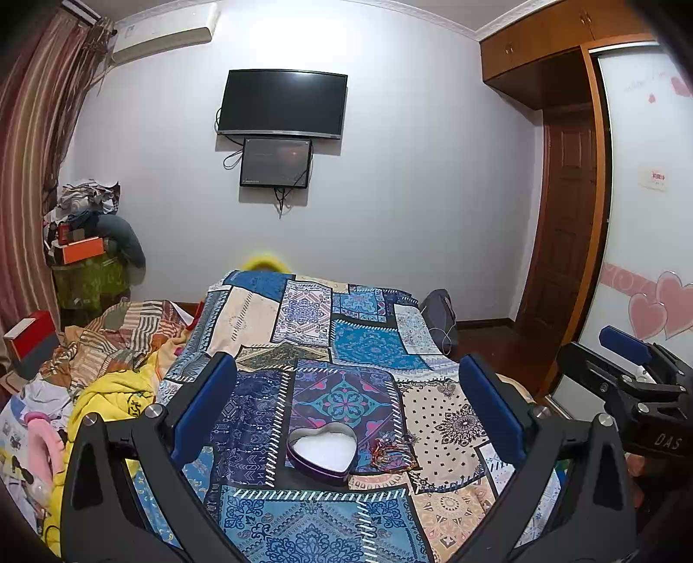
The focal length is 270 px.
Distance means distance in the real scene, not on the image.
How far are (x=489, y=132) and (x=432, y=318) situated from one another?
58.17 inches

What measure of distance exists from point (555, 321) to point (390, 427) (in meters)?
1.99

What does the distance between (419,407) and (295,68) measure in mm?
1817

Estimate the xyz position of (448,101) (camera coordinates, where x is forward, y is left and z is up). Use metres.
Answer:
(1.485, -0.716, 1.261)

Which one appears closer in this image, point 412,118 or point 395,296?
point 395,296

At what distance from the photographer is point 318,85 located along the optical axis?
126.8cm

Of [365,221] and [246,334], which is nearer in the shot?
[246,334]

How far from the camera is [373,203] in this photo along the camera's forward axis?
162.1 cm

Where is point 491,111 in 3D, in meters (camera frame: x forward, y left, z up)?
(1.555, -1.126, 1.312)

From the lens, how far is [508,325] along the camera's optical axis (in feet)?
7.03

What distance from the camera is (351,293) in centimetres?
100.4

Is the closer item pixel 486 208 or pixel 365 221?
pixel 365 221

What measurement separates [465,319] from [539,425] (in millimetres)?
2226

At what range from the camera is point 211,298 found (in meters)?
0.76

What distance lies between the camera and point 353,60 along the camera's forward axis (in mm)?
1299

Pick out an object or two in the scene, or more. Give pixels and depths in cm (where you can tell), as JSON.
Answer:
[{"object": "patchwork bedspread", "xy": [360, 347], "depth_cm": 76.4}, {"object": "yellow cloth", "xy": [113, 394]}, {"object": "purple heart-shaped box", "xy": [323, 451], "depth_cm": 30.9}]

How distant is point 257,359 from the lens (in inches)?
23.23

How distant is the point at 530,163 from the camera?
1.75 meters
